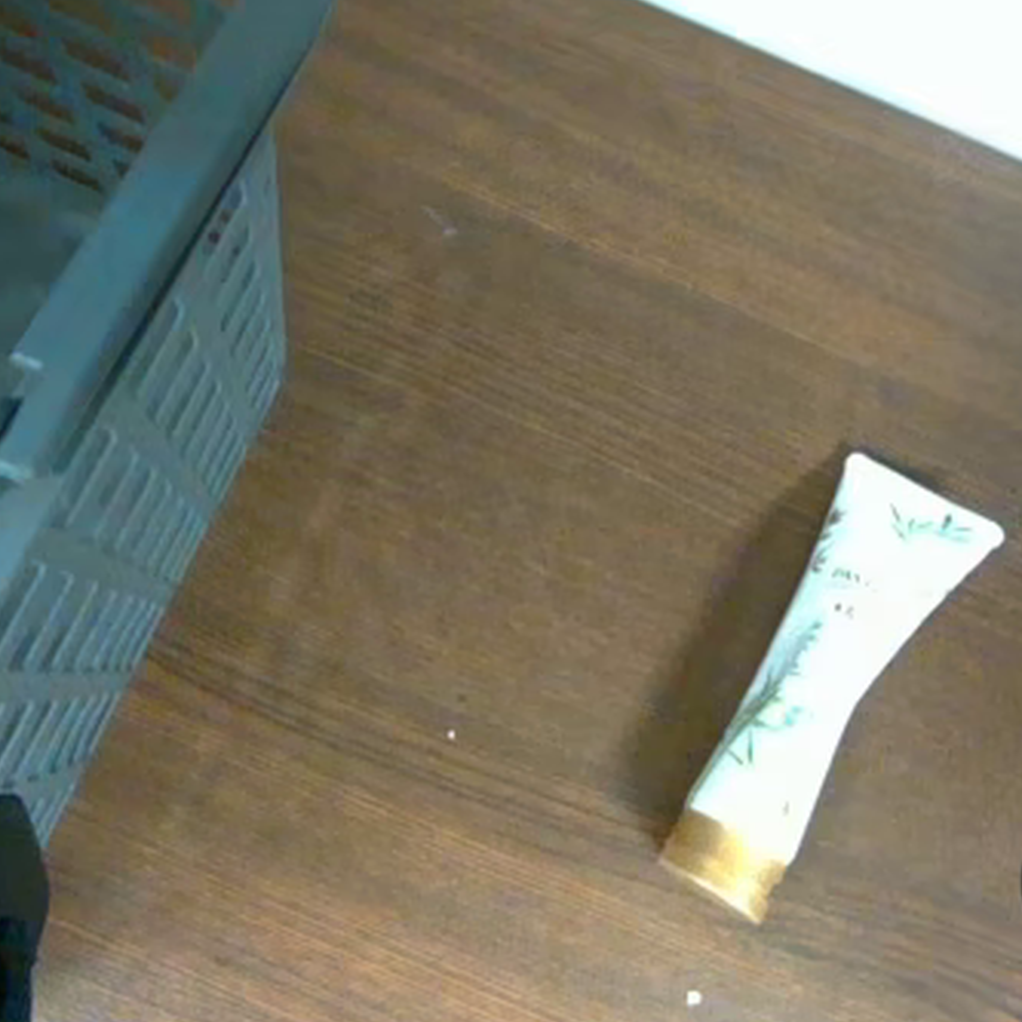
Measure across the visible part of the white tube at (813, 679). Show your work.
Physical size ≈ 20.7 cm
Edge pixels: (691, 879), (929, 492)
Apparent size = √((929 − 691)² + (879 − 492)²) = 454 px
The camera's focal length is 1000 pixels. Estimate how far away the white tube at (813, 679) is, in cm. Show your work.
Distance = focal length × physical size / apparent size = 1000 × 20.7 / 454 = 45.6 cm
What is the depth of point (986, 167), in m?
0.54
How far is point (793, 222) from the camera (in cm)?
51.9
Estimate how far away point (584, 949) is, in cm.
43.0
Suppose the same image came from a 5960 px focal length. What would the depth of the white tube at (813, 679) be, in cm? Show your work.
Distance = focal length × physical size / apparent size = 5960 × 20.7 / 454 = 271.7 cm
